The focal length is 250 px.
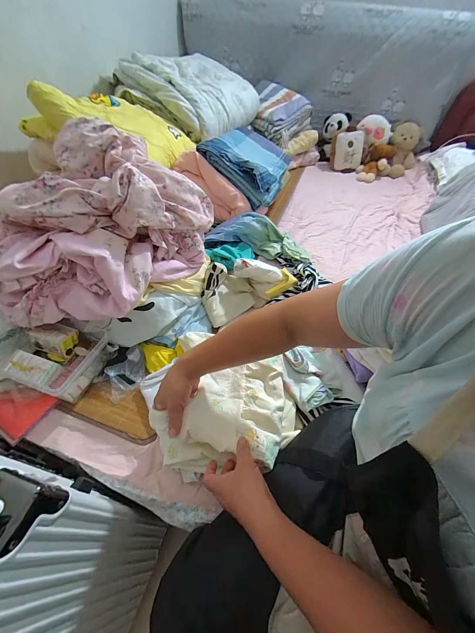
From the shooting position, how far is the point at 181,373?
0.416 m

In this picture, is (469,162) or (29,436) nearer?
(29,436)

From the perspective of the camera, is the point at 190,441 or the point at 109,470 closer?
the point at 190,441

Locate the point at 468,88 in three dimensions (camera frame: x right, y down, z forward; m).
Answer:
(1.205, -1.179, 1.283)

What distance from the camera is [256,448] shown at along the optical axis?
39.9cm

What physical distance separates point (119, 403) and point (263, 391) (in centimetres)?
32.2

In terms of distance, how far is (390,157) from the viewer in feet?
4.604

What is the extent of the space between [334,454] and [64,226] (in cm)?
62.7

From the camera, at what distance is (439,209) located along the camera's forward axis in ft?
3.157

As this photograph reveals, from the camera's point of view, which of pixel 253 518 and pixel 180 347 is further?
pixel 180 347

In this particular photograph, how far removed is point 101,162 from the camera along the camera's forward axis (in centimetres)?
53.6

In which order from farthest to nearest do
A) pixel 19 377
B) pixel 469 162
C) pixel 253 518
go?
pixel 469 162 → pixel 19 377 → pixel 253 518

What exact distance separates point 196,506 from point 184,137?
3.599ft

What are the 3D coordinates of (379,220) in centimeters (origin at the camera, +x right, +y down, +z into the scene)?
(64.1, -42.6, 110.6)

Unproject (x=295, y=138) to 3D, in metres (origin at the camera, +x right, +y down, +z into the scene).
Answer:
(0.320, -0.964, 1.374)

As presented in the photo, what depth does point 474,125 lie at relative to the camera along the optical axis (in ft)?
4.378

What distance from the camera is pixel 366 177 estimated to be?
1420 mm

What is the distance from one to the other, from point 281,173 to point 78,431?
1.083 meters

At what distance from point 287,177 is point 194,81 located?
523mm

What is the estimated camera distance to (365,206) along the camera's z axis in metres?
1.185

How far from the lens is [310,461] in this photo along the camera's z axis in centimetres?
36.5

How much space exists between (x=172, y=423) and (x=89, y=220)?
42.1 cm

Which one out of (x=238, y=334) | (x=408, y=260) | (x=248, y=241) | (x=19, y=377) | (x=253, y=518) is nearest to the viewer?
(x=408, y=260)
